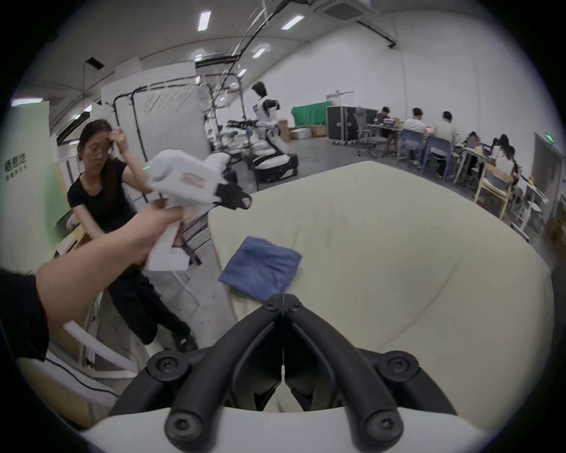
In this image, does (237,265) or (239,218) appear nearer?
(237,265)

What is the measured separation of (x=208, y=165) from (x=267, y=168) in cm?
218.8

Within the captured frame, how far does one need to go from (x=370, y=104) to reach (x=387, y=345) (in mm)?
7172

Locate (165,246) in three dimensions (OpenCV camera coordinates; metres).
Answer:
(-0.193, 0.032, 0.230)

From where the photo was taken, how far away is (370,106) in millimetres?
4653

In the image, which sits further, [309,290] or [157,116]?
[157,116]

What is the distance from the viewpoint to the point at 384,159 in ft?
10.276

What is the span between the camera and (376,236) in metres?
0.563

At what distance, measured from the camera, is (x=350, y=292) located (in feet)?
1.323

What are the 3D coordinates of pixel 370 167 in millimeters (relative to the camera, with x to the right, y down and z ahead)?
(741, -504, 1236)

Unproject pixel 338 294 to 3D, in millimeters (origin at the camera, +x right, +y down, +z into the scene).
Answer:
(148, 179, 406)

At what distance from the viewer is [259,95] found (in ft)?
6.186

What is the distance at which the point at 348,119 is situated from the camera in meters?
4.141

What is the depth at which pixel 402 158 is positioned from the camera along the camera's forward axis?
3003mm

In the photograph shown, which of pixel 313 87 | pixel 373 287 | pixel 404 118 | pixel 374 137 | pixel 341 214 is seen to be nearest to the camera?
pixel 373 287

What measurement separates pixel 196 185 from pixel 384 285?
502 millimetres

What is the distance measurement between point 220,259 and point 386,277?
22.00 inches

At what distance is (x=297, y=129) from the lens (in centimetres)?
668.2

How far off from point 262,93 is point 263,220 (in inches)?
85.27

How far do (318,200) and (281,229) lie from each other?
281 mm

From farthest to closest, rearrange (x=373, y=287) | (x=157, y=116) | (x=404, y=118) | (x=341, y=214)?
(x=404, y=118), (x=157, y=116), (x=341, y=214), (x=373, y=287)

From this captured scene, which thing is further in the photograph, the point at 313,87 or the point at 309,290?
the point at 313,87

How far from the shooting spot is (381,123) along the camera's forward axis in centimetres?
328.6
